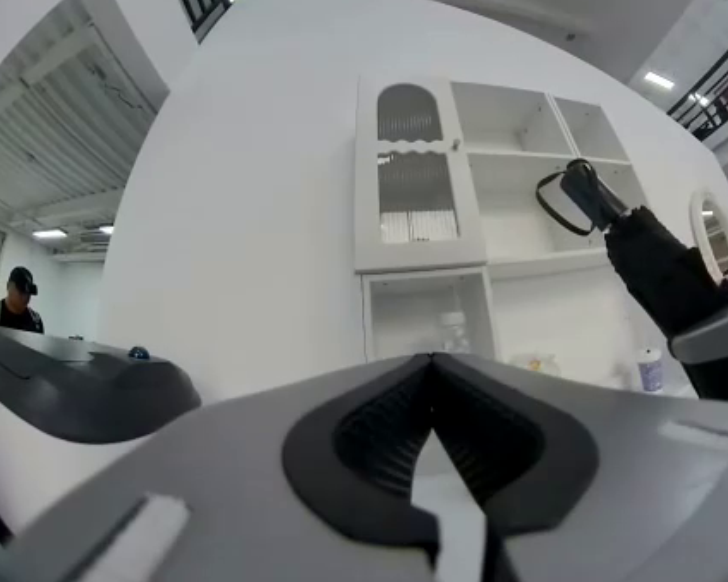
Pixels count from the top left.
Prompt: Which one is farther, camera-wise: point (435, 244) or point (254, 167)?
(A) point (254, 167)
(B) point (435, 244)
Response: A

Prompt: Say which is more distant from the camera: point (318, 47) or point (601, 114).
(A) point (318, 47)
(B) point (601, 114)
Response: A

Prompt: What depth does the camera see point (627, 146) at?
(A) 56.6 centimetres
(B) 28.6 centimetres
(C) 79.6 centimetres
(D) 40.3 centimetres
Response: C

